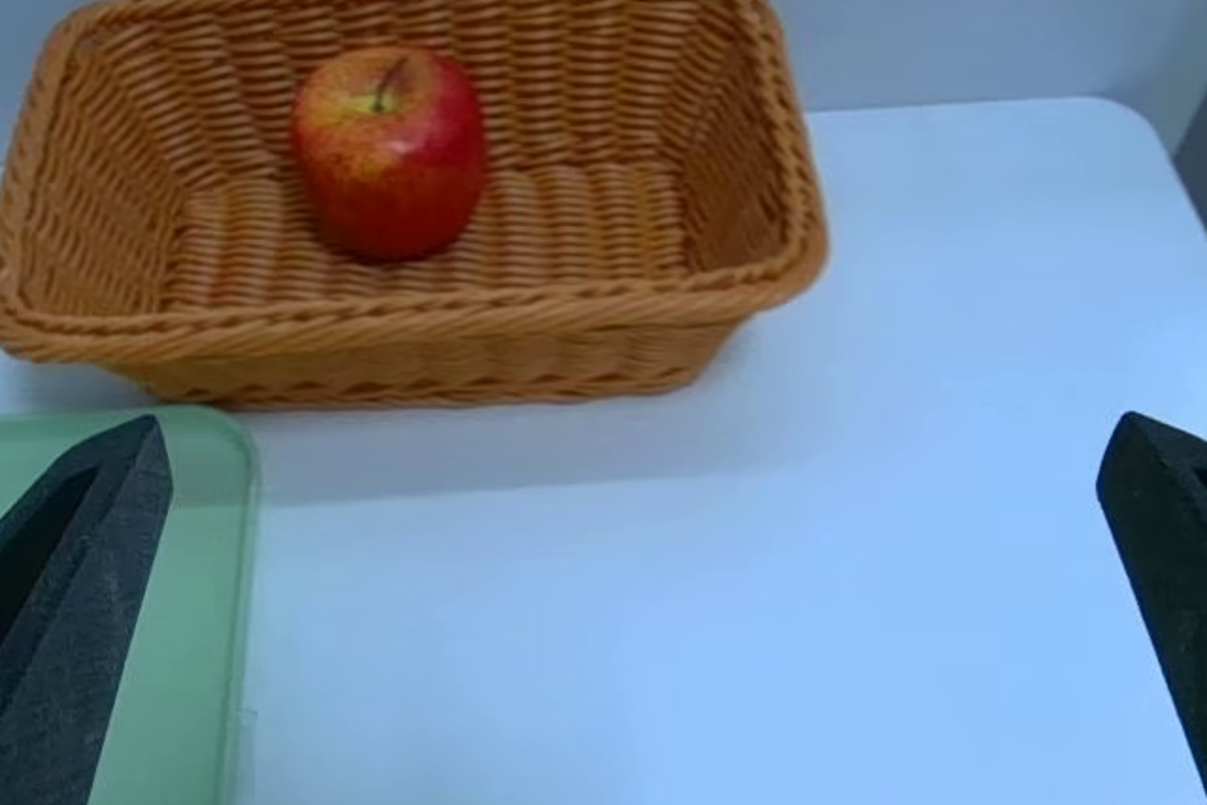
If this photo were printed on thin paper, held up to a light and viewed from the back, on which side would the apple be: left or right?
right

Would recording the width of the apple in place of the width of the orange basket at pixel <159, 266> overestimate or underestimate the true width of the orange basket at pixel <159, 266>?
underestimate

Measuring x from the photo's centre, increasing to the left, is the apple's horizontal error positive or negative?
positive

